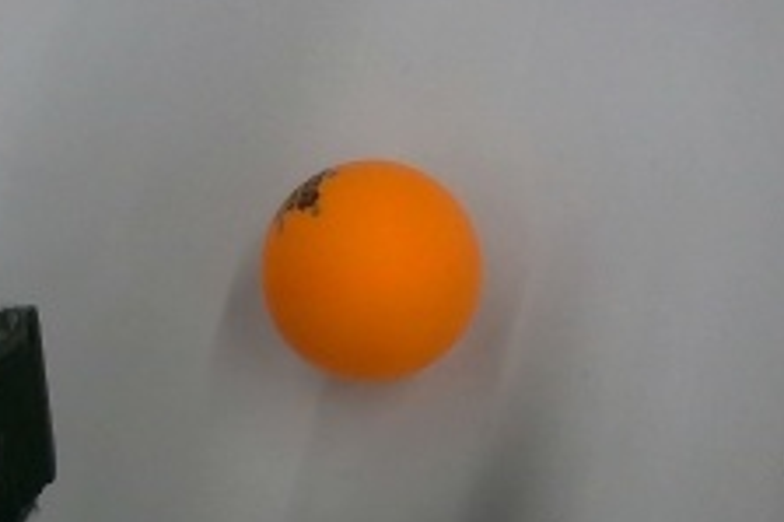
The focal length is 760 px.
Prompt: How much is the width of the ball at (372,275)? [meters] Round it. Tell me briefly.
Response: To fit around the ball at (372,275), the fingers should spread 0.04 m.

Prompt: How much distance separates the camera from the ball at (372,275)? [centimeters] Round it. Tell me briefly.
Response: Along the camera's viewing axis, the ball at (372,275) is 13 cm out.

